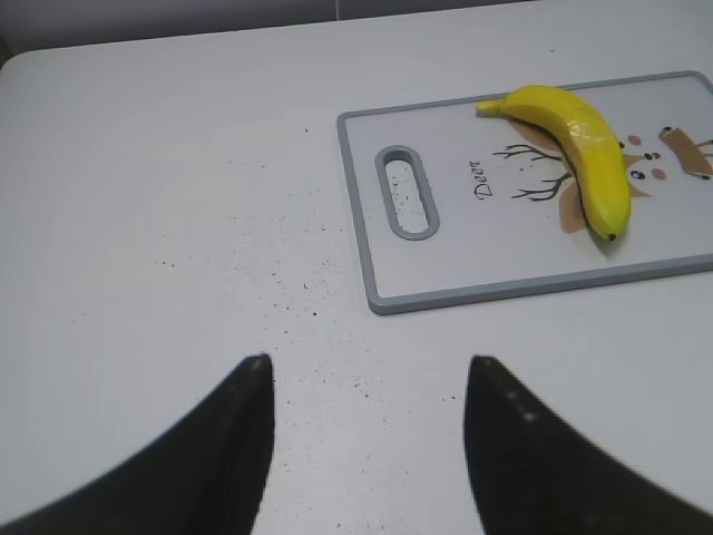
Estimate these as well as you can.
Prompt: You're trying to reach the cutting board at <488, 227>. Move left or right?
Response: Right

Prompt: find the forward offset of the cutting board at <488, 227> from the fingertips along the approach axis
Report lengths in inches.
Response: 12.7 inches

